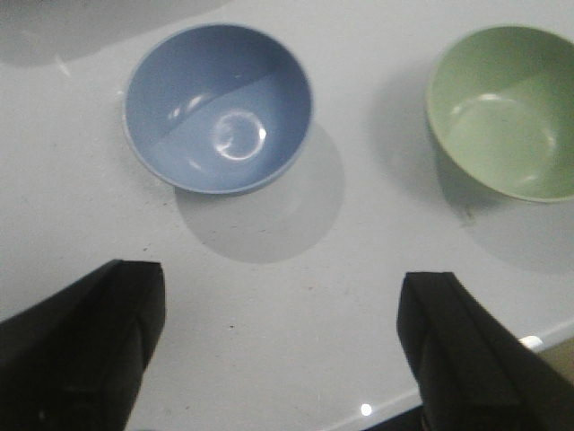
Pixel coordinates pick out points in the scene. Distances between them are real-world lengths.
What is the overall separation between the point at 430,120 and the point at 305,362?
7.29 inches

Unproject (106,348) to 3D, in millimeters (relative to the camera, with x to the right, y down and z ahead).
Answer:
(-32, 27, 78)

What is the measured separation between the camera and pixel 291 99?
1.106 ft

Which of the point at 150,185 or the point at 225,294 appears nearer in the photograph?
the point at 225,294

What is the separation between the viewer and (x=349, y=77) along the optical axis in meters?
0.379

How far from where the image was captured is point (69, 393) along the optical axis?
70 mm

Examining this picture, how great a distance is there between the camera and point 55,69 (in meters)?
0.389

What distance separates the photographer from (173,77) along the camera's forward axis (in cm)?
34.4

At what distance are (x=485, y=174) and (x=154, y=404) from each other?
29.4 centimetres

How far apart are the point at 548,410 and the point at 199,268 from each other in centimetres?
28.3

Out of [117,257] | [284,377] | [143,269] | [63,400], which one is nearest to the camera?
[63,400]

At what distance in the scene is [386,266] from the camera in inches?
12.85

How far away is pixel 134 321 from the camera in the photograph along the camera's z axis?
0.087m

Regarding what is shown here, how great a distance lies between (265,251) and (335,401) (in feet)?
0.372

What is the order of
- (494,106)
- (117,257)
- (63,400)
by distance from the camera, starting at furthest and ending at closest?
(494,106), (117,257), (63,400)

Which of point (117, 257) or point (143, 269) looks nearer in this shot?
point (143, 269)

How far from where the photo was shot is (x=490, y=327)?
3.36 inches

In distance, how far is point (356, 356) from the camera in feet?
1.010

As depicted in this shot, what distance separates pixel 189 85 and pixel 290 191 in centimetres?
11.8

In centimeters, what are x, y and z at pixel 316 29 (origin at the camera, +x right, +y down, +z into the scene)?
(2.5, -14.9, 39.6)

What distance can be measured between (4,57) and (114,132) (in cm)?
13.3

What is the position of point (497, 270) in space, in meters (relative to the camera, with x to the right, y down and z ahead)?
(0.153, 0.055, 0.323)

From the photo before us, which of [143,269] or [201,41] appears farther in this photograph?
[201,41]
